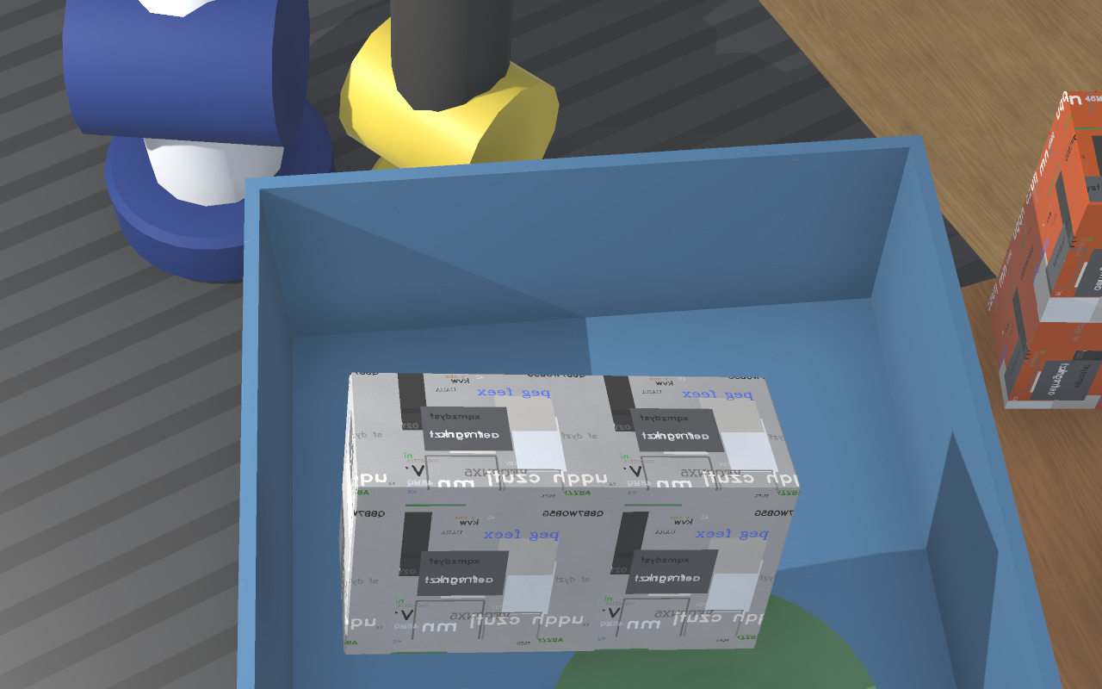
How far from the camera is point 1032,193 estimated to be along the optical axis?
805mm

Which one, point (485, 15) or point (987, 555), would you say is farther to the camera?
point (485, 15)

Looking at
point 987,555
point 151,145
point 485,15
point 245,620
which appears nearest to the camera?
point 245,620

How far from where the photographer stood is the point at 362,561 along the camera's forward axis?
664 millimetres

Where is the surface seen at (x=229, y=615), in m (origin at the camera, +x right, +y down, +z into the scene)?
(-0.144, 0.121, 0.797)

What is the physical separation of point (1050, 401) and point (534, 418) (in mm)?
297

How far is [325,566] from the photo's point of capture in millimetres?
807

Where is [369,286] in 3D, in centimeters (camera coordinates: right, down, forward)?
(-8.6, -2.8, 84.5)

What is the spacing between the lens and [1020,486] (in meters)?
0.832

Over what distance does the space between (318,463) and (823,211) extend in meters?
0.263

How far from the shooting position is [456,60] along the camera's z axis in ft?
2.542

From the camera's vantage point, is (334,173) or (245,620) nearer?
(245,620)

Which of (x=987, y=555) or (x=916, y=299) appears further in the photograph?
(x=916, y=299)

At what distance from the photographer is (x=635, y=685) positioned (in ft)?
2.440

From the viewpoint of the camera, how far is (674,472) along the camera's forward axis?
0.665 metres

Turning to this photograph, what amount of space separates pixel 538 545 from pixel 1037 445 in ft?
0.963

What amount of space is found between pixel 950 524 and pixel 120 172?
1.439 ft

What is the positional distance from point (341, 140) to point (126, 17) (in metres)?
0.177

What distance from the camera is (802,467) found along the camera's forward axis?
0.835m

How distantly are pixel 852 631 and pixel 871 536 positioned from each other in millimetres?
49

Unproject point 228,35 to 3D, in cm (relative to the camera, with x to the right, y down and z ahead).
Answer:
(-14.3, -13.7, 79.0)

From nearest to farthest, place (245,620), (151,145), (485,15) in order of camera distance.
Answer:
(245,620), (485,15), (151,145)

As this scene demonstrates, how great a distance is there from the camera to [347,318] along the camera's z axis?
865 millimetres
